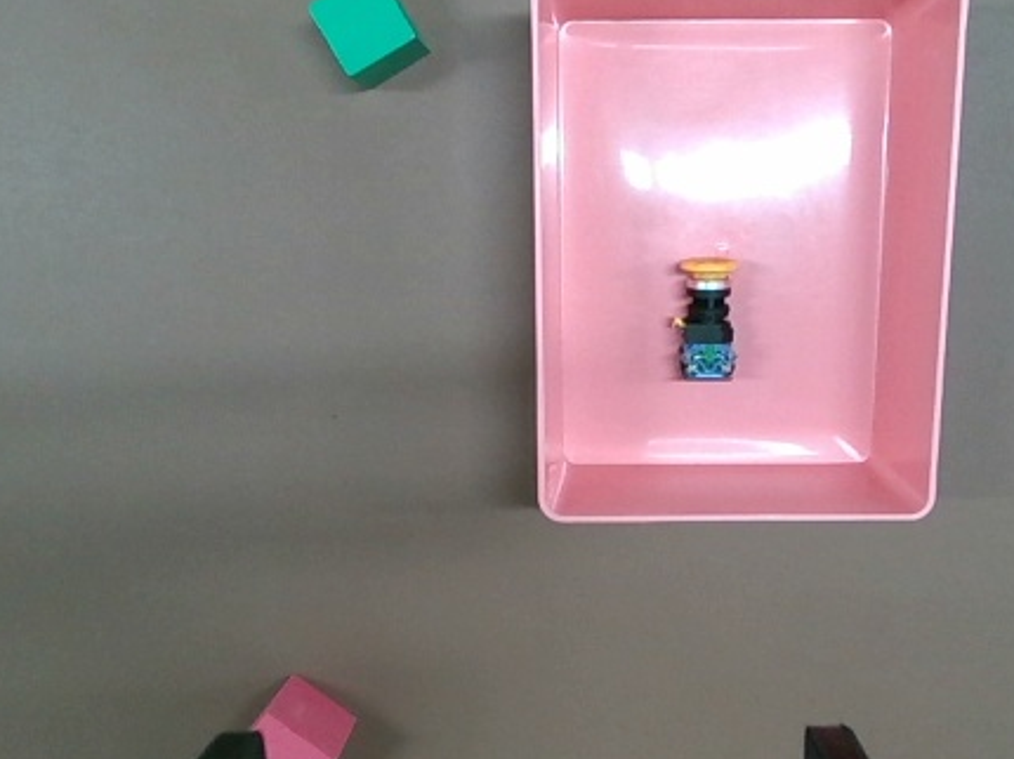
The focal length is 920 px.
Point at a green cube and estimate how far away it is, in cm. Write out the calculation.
Location: (364, 22)
Edges: (333, 49), (402, 8)
Apparent size = √((402 - 333)² + (49 - 8)²) = 80 px
Real size ≈ 4.8 cm
Depth = focal length · real size / apparent size = 920 · 4.8 / 80 = 55.2 cm
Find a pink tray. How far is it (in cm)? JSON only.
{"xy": [758, 111], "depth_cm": 59.6}
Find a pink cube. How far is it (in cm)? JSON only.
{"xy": [305, 729], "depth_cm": 64.2}
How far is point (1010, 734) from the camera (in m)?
0.683
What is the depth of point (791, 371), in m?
0.630
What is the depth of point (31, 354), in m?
0.636
